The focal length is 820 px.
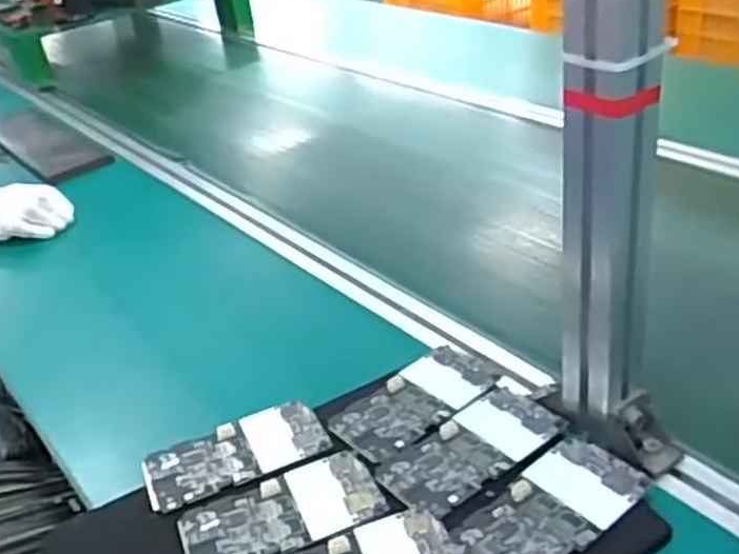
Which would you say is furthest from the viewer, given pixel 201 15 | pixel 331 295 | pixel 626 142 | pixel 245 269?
pixel 201 15

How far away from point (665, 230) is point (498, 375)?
0.551 m

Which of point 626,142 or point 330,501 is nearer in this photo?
point 626,142

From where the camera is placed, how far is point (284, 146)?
191.6 centimetres

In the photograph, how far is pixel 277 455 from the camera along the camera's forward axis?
599 mm

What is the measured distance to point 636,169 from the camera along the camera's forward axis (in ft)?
1.550

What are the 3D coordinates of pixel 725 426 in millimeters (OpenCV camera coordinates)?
(479, 201, 1102)

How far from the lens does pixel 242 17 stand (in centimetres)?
180.2

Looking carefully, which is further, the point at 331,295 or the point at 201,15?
the point at 201,15

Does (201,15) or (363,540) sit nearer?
(363,540)

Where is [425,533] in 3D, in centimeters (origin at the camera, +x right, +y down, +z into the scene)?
(3.5, 16.1, 51.4)

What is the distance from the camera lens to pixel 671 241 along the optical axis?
1.085 m

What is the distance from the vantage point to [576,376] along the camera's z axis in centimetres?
56.6

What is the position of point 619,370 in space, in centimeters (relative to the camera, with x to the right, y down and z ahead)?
(16.7, 6.2, 54.7)

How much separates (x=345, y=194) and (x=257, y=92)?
308 millimetres

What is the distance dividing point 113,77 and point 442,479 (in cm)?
210.9

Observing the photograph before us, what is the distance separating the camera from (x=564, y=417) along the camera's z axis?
1.952ft

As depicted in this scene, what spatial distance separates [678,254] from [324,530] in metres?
0.726

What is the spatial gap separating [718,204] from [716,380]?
25.5 cm

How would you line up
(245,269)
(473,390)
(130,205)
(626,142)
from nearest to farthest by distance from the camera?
(626,142), (473,390), (245,269), (130,205)

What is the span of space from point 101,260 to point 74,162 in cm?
28.8

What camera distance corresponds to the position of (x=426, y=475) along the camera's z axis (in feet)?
1.847

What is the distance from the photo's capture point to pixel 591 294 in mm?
520
